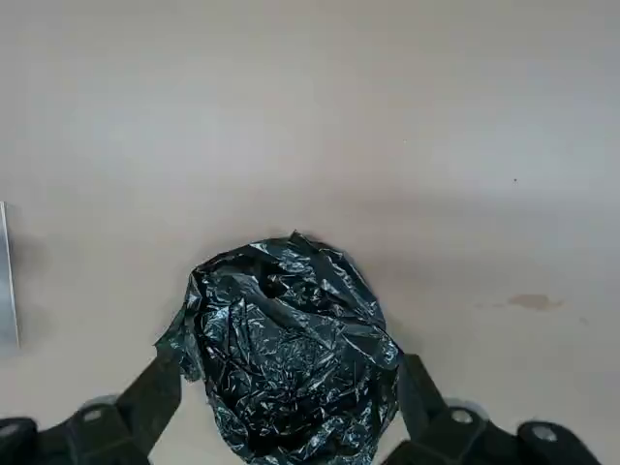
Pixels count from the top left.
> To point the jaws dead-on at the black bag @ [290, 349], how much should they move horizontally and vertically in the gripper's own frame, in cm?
3.2 cm left, 17.5 cm down
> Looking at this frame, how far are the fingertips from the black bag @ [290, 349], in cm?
44.5 cm
